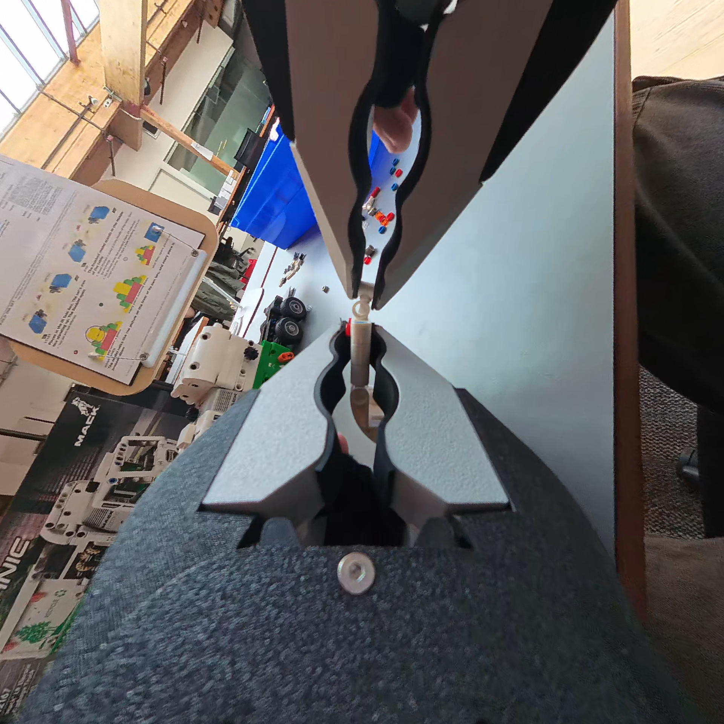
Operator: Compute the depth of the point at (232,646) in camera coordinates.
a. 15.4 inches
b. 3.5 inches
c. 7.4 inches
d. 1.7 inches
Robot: d
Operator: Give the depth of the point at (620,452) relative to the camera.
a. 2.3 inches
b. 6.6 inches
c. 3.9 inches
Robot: c
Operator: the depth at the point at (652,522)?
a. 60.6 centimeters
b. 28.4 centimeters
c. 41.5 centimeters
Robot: a
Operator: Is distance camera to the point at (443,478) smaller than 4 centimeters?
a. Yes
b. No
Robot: b
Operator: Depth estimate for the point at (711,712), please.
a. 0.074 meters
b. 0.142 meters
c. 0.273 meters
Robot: b
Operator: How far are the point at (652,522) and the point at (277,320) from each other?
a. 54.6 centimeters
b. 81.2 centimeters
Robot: b
